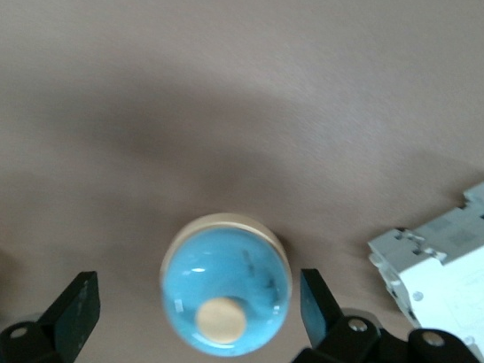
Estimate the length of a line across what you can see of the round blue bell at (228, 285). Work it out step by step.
Physical size ≈ 5.9 cm
Endpoints: (160, 285), (291, 285)
Size in the image = 291 − 160 = 131 px
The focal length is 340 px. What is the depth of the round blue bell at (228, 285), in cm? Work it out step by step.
Distance = focal length × physical size / size in the image = 340 × 5.9 / 131 = 15.3 cm
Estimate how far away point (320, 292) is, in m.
0.126
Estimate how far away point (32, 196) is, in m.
0.176
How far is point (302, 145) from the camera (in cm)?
16.7
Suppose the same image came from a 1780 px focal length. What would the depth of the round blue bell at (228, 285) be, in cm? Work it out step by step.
Distance = focal length × physical size / size in the image = 1780 × 5.9 / 131 = 80.2 cm
